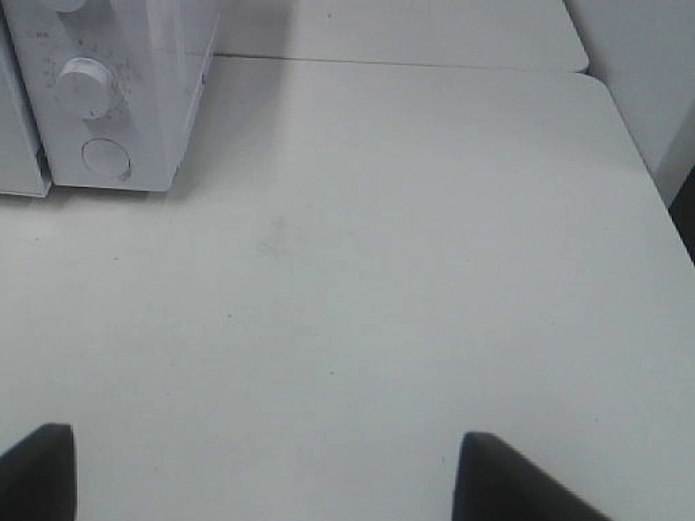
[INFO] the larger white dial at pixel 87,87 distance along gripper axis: 36.8 centimetres
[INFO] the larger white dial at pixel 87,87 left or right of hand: Left
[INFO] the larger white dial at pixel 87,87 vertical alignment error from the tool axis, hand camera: Up by 4.4 centimetres
